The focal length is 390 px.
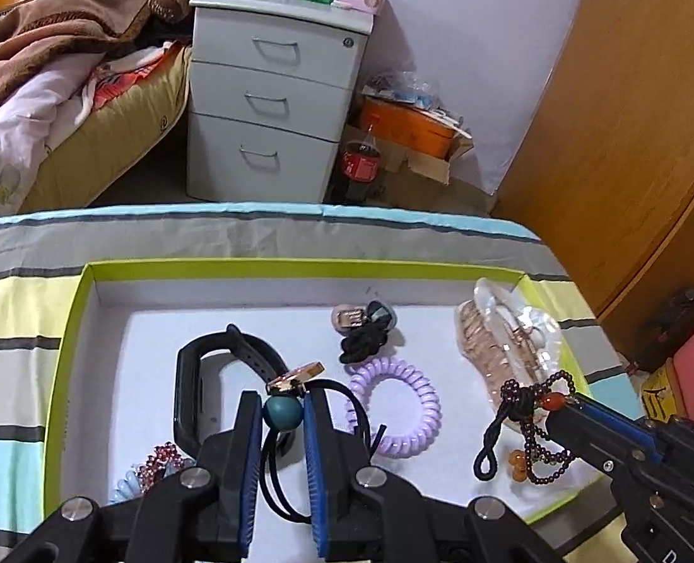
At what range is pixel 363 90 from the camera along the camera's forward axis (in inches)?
43.35

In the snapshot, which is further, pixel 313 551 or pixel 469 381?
pixel 469 381

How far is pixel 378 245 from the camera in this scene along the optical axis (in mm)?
284

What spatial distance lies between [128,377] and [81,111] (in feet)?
2.092

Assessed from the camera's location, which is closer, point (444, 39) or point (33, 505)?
point (33, 505)

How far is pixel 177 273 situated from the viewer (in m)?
0.183

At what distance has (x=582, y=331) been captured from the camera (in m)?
0.297

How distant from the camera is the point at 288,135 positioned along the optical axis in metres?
0.893

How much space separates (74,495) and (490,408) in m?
0.220

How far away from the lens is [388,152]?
1094 millimetres

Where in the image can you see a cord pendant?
(284,415)

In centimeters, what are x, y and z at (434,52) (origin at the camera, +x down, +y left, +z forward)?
(-75.3, -31.8, 110.8)

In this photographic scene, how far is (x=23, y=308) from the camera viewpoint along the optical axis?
6.39 inches

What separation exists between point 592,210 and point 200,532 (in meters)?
0.968

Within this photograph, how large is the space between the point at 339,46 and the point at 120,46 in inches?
19.59

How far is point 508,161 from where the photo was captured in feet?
4.401

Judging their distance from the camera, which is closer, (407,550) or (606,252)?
(407,550)

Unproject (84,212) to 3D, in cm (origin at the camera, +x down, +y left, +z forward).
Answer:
(-5.3, 18.3, 22.6)
